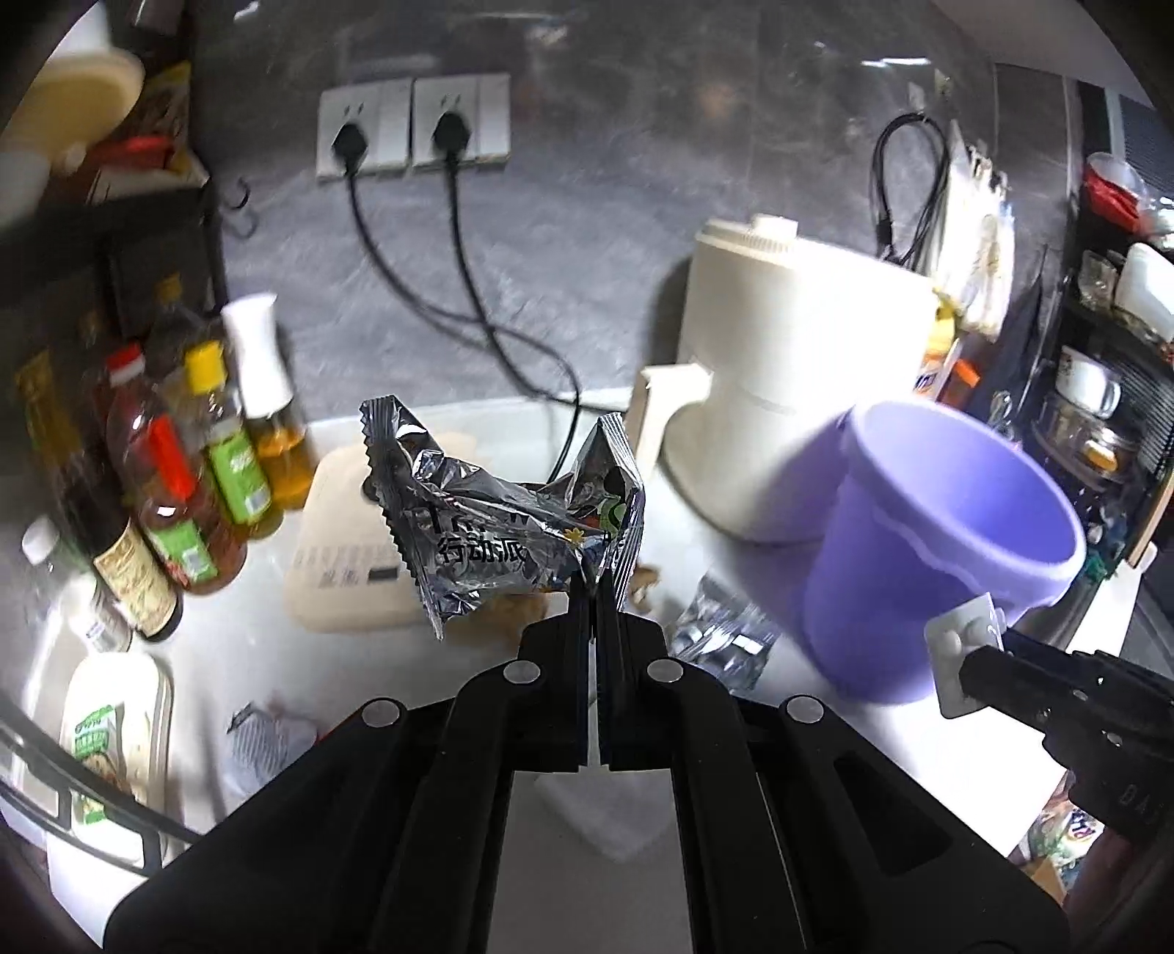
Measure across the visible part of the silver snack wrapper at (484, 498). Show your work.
Physical span: about 7.3 cm
Edge pixels: (388, 522), (634, 463)
Span in pixels = sqrt((634 - 388)^2 + (522 - 463)^2) = 253 px
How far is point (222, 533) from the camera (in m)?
0.295
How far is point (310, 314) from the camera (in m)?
0.362
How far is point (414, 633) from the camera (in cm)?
29.0
